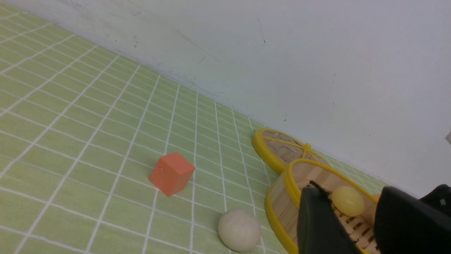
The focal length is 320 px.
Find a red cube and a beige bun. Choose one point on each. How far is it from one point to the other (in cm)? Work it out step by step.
Red cube: pixel (172, 173), depth ≈ 37.9 cm
Beige bun: pixel (240, 230), depth ≈ 35.6 cm
Gap across the image ≈ 10.0 cm
Depth gap = 37.9 − 35.6 = 2.3 cm
Straight-line distance = √(gap across the image² + depth gap²) = √(10.0² + 2.3²) = 10.3 cm
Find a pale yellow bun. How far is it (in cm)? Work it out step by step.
Location: (347, 201)
Edges: (339, 210), (357, 192)
Apparent size = √((357 − 339)² + (210 − 192)²) = 25 px
Physical size ≈ 4.3 cm
Depth = focal length × physical size ÷ apparent size = 320 × 4.3 ÷ 25 = 55.0 cm
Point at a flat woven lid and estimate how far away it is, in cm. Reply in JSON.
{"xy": [282, 147], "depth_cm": 68.4}
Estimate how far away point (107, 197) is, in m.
0.336
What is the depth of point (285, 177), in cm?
46.5
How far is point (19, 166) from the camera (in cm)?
31.0
